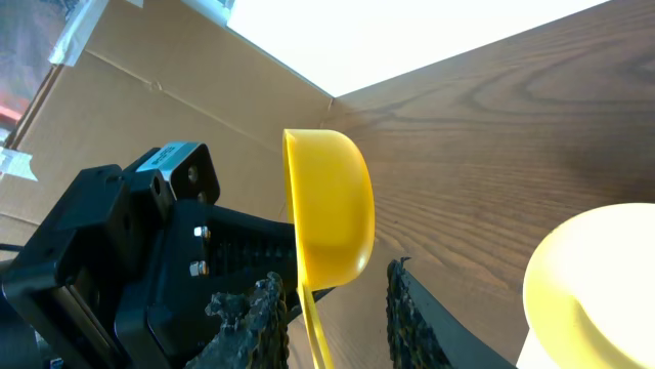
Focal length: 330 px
From the tips of the fingers, how far forward along the approach axis is the glossy yellow scoop seen at (x=331, y=208)?
~3.5 centimetres.
For the glossy yellow scoop seen at (x=331, y=208), give the up-or-down offset from the gripper's boresight in the wrist image.
Up by 1.2 centimetres.
